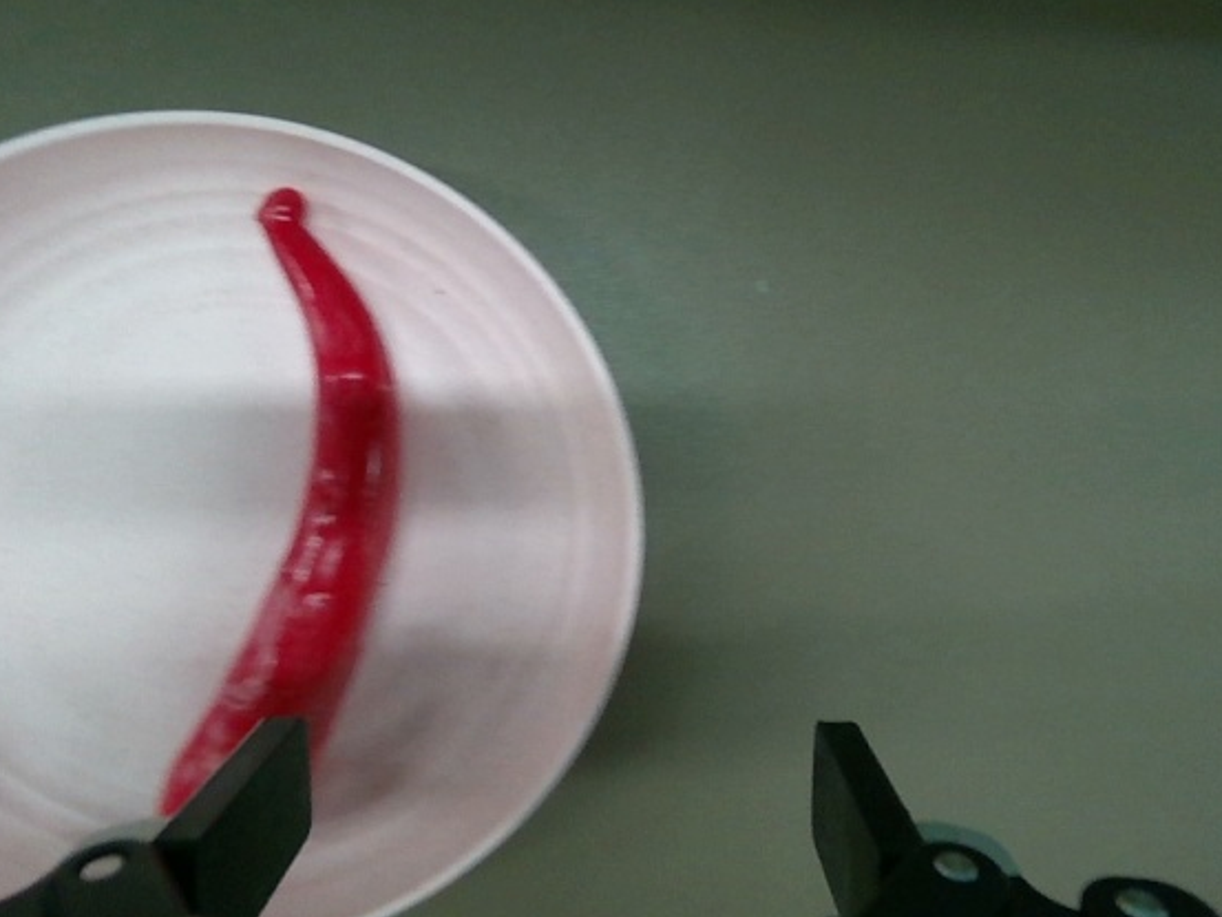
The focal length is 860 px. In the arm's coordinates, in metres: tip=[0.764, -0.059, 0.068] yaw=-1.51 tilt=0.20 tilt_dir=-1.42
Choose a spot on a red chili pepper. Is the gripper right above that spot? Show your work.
Red chili pepper: at (295, 663)
Where the gripper would land: (536, 641)
Error right in the image ≈ -0.060 m
Error up in the image ≈ -0.003 m
Image right, in the arm's axes = (cos(yaw), sin(yaw)) = (cos(-1.51), sin(-1.51)) = (0.061, -0.998)
Image up, in the arm's axes = (-sin(yaw), cos(yaw)) = (0.998, 0.061)
Move = error right × image right + error up × image up = -0.060 × (0.061, -0.998) + (-0.003) × (0.998, 0.061) = (-0.007, 0.060) m
Goal = tip + move = (0.764, -0.059) + (-0.007, 0.060) = (0.757, 0.001) m
Distance to move = √((-0.007)² + 0.060²) = 0.060 m
Lined up (within 0.02 m)? 0.060 ≥ 0.02, so no
